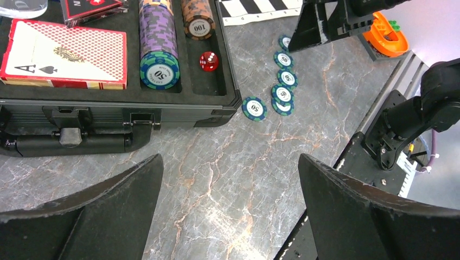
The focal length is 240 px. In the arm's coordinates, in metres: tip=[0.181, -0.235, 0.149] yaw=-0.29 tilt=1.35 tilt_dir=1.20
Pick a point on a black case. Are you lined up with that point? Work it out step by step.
Black case: at (85, 121)
Going straight down, the gripper lands at: (189, 198)
Offset right in the picture ≈ -0.110 m
Offset up in the picture ≈ 0.054 m
Picture right, in the arm's axes = (cos(yaw), sin(yaw)) = (cos(-0.29), sin(-0.29)) = (0.958, -0.286)
Picture up, in the arm's axes = (-sin(yaw), cos(yaw)) = (0.286, 0.958)
Move = offset right × picture right + offset up × picture up = -0.110 × (0.958, -0.286) + 0.054 × (0.286, 0.958) = (-0.090, 0.083) m
Goal = tip + move = (0.181, -0.235) + (-0.090, 0.083) = (0.091, -0.152) m
Length of the move = √((-0.090)² + 0.083²) = 0.122 m
Lined up (within 0.02 m)? 0.122 ≥ 0.02, so no
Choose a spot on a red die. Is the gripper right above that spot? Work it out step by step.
Red die: at (208, 59)
Going straight down, the gripper lands at: (189, 198)
Offset right in the picture ≈ -0.001 m
Offset up in the picture ≈ 0.153 m
Picture right, in the arm's axes = (cos(yaw), sin(yaw)) = (cos(-0.29), sin(-0.29)) = (0.958, -0.286)
Picture up, in the arm's axes = (-sin(yaw), cos(yaw)) = (0.286, 0.958)
Move = offset right × picture right + offset up × picture up = -0.001 × (0.958, -0.286) + 0.153 × (0.286, 0.958) = (0.043, 0.147) m
Goal = tip + move = (0.181, -0.235) + (0.043, 0.147) = (0.224, -0.088) m
Length of the move = √(0.043² + 0.147²) = 0.153 m
Lined up (within 0.02 m)? 0.153 ≥ 0.02, so no
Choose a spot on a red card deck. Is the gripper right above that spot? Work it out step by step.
Red card deck: at (58, 56)
Going straight down, the gripper lands at: (189, 198)
Offset right in the picture ≈ -0.138 m
Offset up in the picture ≈ 0.100 m
Picture right, in the arm's axes = (cos(yaw), sin(yaw)) = (cos(-0.29), sin(-0.29)) = (0.958, -0.286)
Picture up, in the arm's axes = (-sin(yaw), cos(yaw)) = (0.286, 0.958)
Move = offset right × picture right + offset up × picture up = -0.138 × (0.958, -0.286) + 0.100 × (0.286, 0.958) = (-0.104, 0.135) m
Goal = tip + move = (0.181, -0.235) + (-0.104, 0.135) = (0.077, -0.100) m
Length of the move = √((-0.104)² + 0.135²) = 0.170 m
Lined up (within 0.02 m)? 0.170 ≥ 0.02, so no
